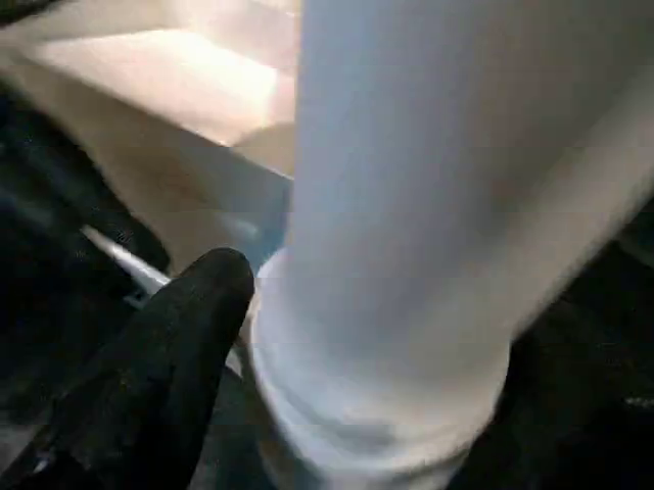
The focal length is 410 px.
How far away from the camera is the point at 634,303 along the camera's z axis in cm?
19.1

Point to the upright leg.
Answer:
(409,204)

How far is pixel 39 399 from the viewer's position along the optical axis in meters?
0.13

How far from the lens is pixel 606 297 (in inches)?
7.52
